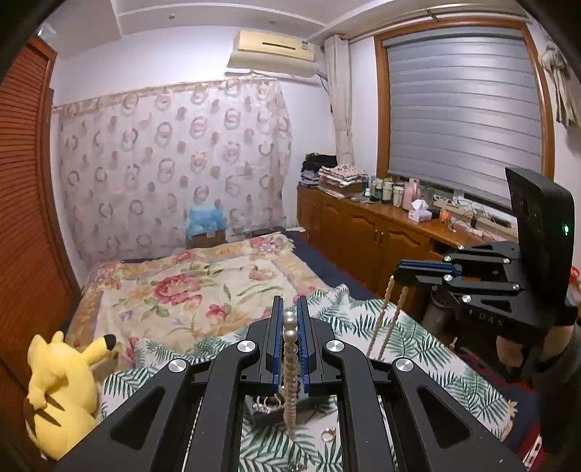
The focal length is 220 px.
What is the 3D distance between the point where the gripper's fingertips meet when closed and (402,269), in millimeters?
106

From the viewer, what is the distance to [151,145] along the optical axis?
4.965 ft

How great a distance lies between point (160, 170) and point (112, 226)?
2.255 feet

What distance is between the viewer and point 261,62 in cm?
155.7

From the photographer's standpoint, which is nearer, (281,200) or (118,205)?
(118,205)

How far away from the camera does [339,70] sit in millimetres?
1647

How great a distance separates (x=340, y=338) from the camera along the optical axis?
0.429 meters

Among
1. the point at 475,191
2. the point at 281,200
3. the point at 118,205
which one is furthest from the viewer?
the point at 281,200

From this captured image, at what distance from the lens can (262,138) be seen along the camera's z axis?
1.953 metres

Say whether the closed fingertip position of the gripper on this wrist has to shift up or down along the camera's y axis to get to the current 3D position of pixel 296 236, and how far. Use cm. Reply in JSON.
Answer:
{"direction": "up", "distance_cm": 10.9}

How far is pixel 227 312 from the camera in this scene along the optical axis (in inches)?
35.42

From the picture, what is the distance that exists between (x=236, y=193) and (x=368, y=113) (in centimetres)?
149.4

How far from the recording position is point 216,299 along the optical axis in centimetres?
97.8

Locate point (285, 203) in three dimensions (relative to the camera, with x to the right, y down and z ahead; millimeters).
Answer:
(-49, -463, 2358)

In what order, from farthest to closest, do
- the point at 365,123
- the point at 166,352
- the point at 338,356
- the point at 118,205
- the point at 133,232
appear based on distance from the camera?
1. the point at 365,123
2. the point at 133,232
3. the point at 118,205
4. the point at 166,352
5. the point at 338,356

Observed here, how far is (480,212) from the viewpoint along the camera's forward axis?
109.3 centimetres

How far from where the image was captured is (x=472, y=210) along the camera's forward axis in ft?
3.753

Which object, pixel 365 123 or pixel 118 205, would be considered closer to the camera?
pixel 118 205

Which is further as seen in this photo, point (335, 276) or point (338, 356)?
point (335, 276)

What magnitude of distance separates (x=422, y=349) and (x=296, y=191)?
7.089 feet

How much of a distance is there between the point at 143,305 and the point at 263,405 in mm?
917

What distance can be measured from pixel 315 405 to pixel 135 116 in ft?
7.207

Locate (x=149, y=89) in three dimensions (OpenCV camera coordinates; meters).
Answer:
(-1.225, -1.366, 1.280)

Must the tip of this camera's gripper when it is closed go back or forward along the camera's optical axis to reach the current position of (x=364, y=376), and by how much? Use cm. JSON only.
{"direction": "back", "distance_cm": 6.7}

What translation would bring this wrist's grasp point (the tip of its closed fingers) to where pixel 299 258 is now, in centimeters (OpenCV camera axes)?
(5.6, 3.3, 123.3)

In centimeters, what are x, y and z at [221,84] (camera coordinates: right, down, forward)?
(-63.0, -148.5, 157.5)

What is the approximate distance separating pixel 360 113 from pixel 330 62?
64.6cm
